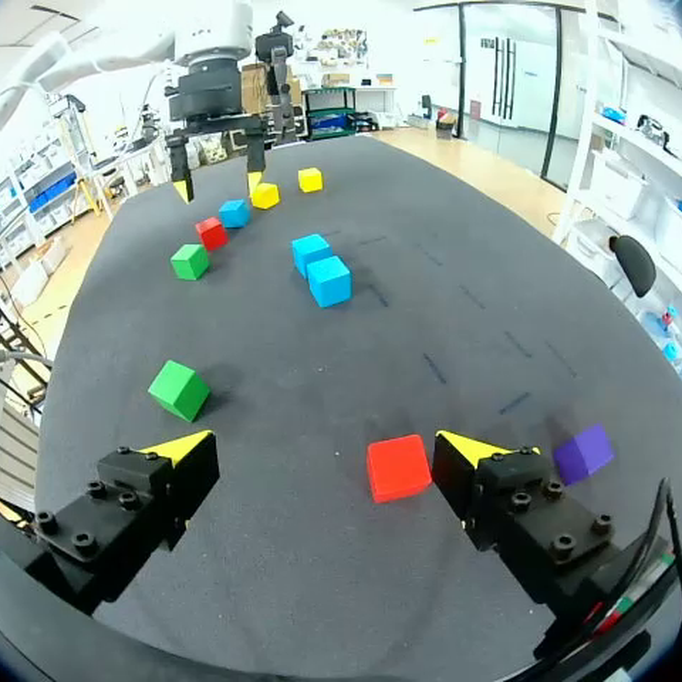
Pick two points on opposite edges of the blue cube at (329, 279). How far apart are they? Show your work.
Physical size ≈ 4.2 cm
Endpoints: (323, 259), (337, 304)
Size in pixels = sqrt((337 - 323)^2 + (304 - 259)^2) = 47 px
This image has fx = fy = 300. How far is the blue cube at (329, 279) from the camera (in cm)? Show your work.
Depth = focal length * physical size / size in pixels = 300 * 4.2 / 47 = 26.8 cm
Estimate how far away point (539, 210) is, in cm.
193.4
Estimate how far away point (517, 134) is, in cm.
258.0
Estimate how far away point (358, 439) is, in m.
0.187
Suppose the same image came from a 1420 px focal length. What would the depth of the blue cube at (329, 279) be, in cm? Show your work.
Depth = focal length * physical size / size in pixels = 1420 * 4.2 / 47 = 126.9 cm
